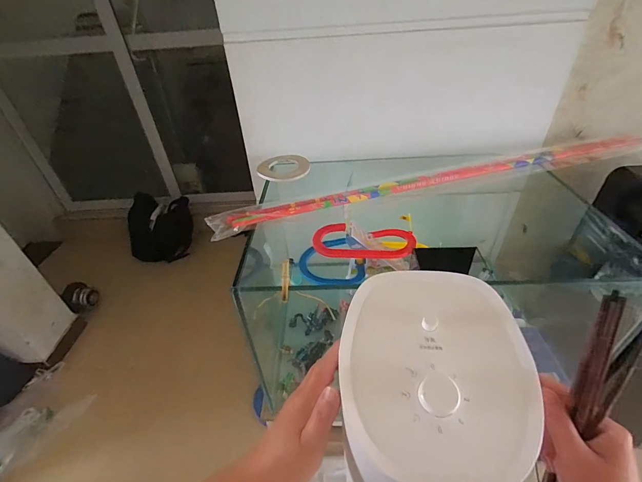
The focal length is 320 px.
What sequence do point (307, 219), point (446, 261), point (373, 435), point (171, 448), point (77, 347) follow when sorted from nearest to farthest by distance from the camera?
point (373, 435) < point (446, 261) < point (307, 219) < point (171, 448) < point (77, 347)

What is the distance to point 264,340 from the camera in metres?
0.79

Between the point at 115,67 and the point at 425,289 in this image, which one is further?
the point at 115,67

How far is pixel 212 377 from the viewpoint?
178.2 cm

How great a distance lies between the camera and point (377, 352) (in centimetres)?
28.0

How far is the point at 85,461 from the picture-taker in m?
1.44

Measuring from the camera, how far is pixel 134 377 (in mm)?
1670

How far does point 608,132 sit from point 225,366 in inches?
76.06

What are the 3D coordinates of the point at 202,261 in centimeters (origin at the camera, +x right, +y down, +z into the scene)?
(-85.7, 15.1, 232.1)

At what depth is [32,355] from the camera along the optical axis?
1601mm

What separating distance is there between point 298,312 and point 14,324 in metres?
1.60

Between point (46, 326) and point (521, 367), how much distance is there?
85.43 inches

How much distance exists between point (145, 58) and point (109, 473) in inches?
91.29

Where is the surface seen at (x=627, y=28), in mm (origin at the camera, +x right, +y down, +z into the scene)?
(696, -482, 727)

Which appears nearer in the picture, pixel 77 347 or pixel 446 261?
pixel 446 261

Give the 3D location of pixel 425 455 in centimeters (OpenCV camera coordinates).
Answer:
(7.7, 15.8, 23.6)

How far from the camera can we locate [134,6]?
6.786 feet

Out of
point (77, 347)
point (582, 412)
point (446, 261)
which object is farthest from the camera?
point (77, 347)

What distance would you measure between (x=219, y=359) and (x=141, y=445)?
0.52 metres

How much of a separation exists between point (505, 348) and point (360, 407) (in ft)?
0.43

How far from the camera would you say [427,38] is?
0.92 m

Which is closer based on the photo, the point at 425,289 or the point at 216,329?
the point at 425,289

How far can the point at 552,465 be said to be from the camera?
0.931 feet
